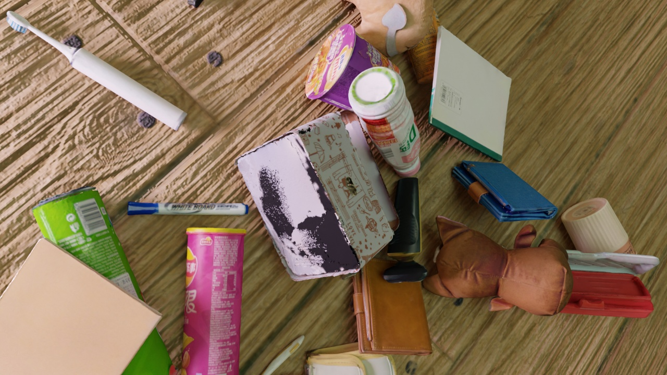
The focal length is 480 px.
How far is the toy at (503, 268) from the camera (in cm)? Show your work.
Edge pixels: (423, 280), (571, 294)
Actual size ≈ 21.6 cm
Apparent size = √((571 − 423)² + (294 − 280)²) = 149 px
Distance from the camera = focal length × actual size ÷ apparent size = 480 × 21.6 ÷ 149 = 69.6 cm
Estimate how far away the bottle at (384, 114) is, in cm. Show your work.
Edge pixels: (368, 68), (404, 176)
Actual size ≈ 15.3 cm
Apparent size = √((404 − 368)² + (176 − 68)²) = 114 px
Distance from the camera = focal length × actual size ÷ apparent size = 480 × 15.3 ÷ 114 = 64.4 cm
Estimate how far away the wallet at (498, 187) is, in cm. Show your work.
Edge pixels: (462, 161), (535, 220)
Actual size ≈ 14.3 cm
Apparent size = √((535 − 462)² + (220 − 161)²) = 94 px
Distance from the camera = focal length × actual size ÷ apparent size = 480 × 14.3 ÷ 94 = 73.0 cm
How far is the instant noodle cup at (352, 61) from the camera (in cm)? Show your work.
Edge pixels: (363, 38), (309, 98)
Actual size ≈ 11.2 cm
Apparent size = √((363 − 309)² + (98 − 38)²) = 81 px
Distance from the camera = focal length × actual size ÷ apparent size = 480 × 11.2 ÷ 81 = 66.4 cm
